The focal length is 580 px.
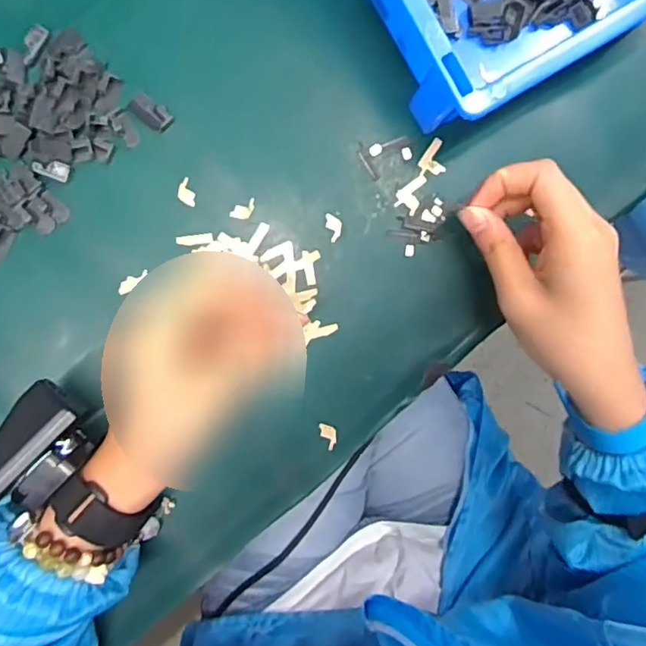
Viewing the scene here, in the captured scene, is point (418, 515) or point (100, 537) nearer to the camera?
point (100, 537)

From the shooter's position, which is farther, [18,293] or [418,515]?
[418,515]

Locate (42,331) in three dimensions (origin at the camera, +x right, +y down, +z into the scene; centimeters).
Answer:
(-17.1, 0.5, 35.2)

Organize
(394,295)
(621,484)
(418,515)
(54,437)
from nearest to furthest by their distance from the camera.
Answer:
(54,437)
(621,484)
(394,295)
(418,515)

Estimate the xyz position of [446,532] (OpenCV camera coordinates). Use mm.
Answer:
(106, 180, 495)

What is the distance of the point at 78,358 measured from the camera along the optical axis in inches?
14.01

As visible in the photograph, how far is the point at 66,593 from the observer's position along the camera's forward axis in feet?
0.975

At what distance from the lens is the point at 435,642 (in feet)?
1.103

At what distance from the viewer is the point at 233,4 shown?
0.351m

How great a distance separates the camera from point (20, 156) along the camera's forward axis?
33.7 centimetres

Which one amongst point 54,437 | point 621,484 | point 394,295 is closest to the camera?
point 54,437

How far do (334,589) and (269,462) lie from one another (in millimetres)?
160

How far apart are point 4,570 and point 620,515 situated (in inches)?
13.74

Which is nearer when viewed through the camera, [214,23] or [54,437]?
[54,437]

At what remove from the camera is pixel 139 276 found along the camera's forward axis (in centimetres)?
35.2

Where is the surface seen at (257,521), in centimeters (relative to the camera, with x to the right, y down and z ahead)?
(-4.3, 12.9, 37.4)

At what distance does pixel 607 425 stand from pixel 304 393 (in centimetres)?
17.6

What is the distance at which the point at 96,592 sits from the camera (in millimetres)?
308

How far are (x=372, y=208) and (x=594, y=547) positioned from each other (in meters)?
0.268

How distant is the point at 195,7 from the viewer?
0.349 meters

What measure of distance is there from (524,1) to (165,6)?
8.62 inches

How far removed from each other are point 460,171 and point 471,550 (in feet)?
1.033

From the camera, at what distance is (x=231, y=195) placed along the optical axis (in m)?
0.358
